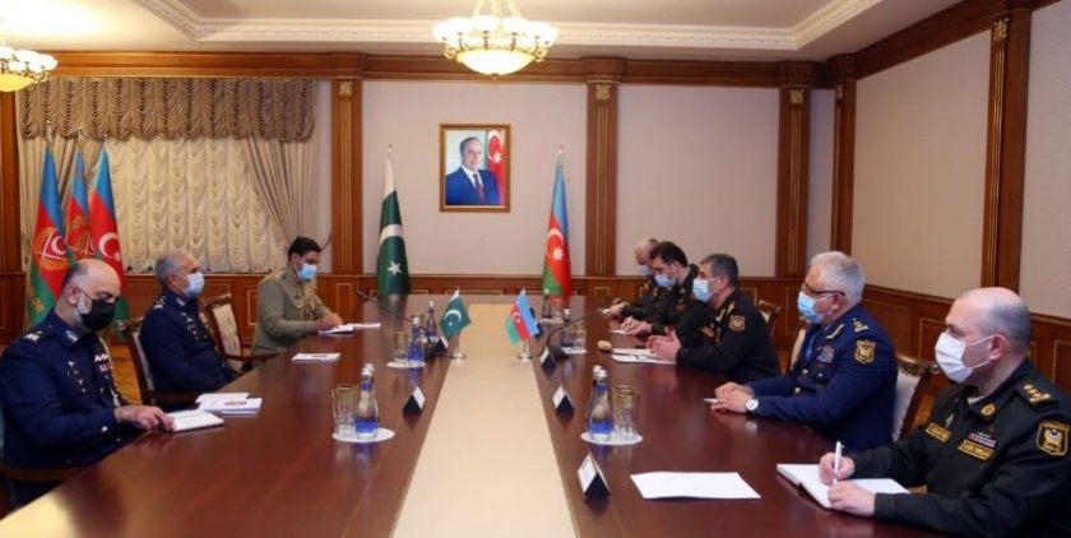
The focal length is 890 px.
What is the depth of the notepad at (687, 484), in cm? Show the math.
Opposite edges: (634, 485), (750, 485)
Real size ~ 26.3 cm
Size in the image = 750 - 634 = 116 px
Distance = focal length * real size / size in the image = 890 * 26.3 / 116 = 201.8 cm
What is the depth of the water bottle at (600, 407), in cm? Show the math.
Opposite edges: (602, 366), (599, 439)
Real size ~ 19.7 cm
Size in the image = sqrt((602 - 599)**2 + (439 - 366)**2) = 73 px
Distance = focal length * real size / size in the image = 890 * 19.7 / 73 = 240.2 cm
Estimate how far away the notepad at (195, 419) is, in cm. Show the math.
Opposite edges: (171, 427), (223, 420)
Real size ~ 15.1 cm
Size in the image = sqrt((223 - 171)**2 + (427 - 420)**2) = 52 px
Distance = focal length * real size / size in the image = 890 * 15.1 / 52 = 258.4 cm
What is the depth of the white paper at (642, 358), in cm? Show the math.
Opposite edges: (612, 358), (673, 362)
Real size ~ 26.5 cm
Size in the image = sqrt((673 - 612)**2 + (362 - 358)**2) = 61 px
Distance = focal length * real size / size in the image = 890 * 26.5 / 61 = 386.6 cm
